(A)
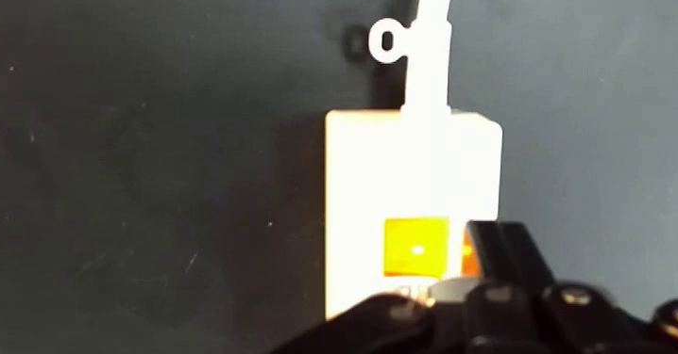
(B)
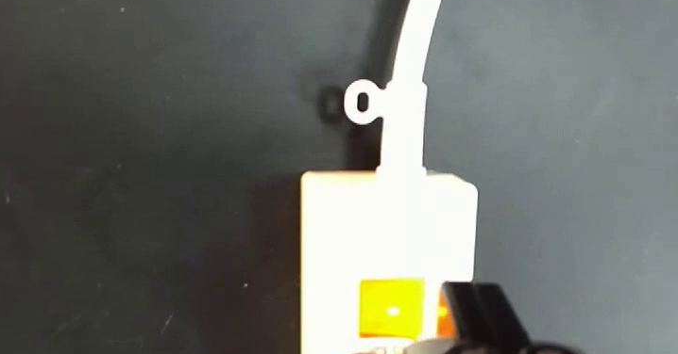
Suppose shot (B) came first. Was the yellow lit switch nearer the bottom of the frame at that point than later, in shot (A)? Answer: yes
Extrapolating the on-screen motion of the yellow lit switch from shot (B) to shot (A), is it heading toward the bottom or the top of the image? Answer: the top
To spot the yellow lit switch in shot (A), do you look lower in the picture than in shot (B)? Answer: no
